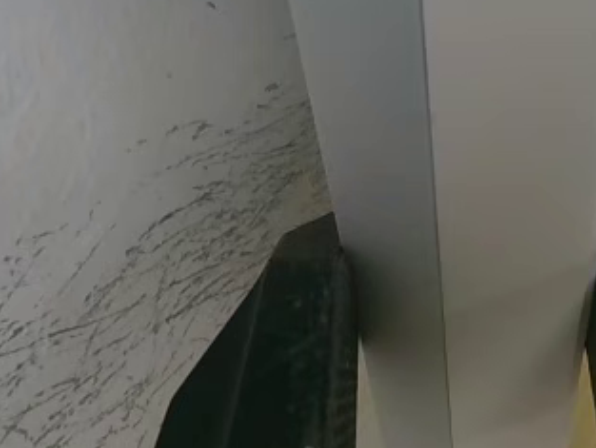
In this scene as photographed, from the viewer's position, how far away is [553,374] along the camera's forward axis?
3.47 inches

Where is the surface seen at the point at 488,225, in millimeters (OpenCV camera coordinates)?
(19, 0, 73)

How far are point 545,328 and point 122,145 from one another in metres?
0.063

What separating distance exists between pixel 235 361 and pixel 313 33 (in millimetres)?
30

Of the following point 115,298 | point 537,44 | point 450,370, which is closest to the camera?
point 537,44

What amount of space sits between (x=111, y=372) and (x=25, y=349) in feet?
0.063

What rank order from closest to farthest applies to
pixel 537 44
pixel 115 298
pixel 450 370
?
pixel 537 44 → pixel 450 370 → pixel 115 298

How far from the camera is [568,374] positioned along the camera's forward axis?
0.289 ft

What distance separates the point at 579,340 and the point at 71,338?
75 mm

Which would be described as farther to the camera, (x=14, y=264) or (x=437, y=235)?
(x=14, y=264)

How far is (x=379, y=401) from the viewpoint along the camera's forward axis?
98mm

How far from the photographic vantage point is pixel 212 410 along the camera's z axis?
2.66 inches

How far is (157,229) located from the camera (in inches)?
4.84

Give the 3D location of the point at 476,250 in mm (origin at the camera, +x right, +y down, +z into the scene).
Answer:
(18, 3, 75)

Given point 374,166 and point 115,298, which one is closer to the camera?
point 374,166

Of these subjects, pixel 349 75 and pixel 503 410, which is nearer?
pixel 349 75

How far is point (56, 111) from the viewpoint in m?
0.099

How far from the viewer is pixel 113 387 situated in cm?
13.2

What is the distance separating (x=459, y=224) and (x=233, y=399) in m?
0.027

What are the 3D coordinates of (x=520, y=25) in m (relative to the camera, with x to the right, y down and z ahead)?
(0.018, -0.016, 0.060)

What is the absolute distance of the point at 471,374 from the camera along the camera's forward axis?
8.9cm

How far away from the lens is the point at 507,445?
0.100m
